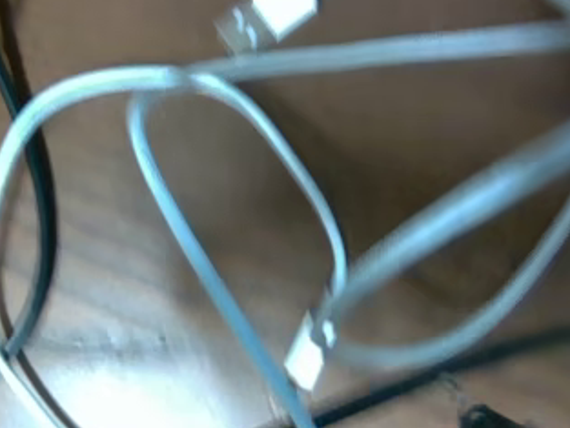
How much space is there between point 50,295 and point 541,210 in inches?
5.39

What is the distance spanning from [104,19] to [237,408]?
0.121 m

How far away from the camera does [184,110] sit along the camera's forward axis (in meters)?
0.171

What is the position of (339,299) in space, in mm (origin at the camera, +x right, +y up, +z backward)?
(14, -24, -167)

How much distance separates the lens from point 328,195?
169 mm

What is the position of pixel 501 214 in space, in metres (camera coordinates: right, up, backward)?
(0.054, 0.000, -0.167)

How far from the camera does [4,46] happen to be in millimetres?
174

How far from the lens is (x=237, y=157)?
0.170 meters

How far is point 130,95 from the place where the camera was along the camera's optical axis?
172 millimetres

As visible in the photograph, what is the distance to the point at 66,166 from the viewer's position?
6.74 inches

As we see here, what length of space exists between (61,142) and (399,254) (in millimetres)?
103

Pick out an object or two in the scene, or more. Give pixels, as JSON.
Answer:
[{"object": "black cable", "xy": [366, 407]}, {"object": "white cable", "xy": [277, 2]}]

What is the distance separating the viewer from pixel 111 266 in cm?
16.9

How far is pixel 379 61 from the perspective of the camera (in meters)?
0.170

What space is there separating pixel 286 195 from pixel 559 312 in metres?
0.075
